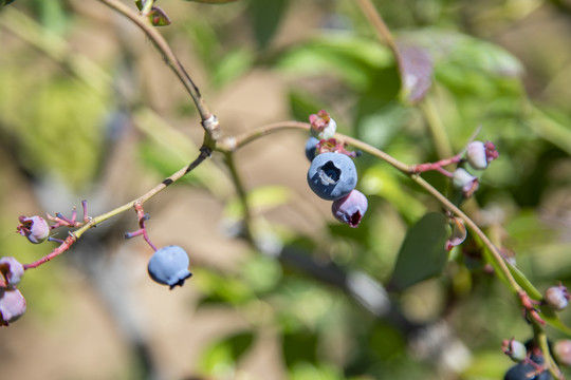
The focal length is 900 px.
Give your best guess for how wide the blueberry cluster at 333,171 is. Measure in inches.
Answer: 0.6 inches
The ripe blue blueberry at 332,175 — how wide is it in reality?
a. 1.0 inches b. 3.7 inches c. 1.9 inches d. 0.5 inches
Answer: d.
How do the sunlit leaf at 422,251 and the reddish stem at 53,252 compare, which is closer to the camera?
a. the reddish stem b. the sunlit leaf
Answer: a.
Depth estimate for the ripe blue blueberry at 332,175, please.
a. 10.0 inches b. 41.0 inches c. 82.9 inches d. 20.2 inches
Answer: a.
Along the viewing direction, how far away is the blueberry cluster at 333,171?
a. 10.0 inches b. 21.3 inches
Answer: a.
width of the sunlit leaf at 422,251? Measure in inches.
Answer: 0.6 inches
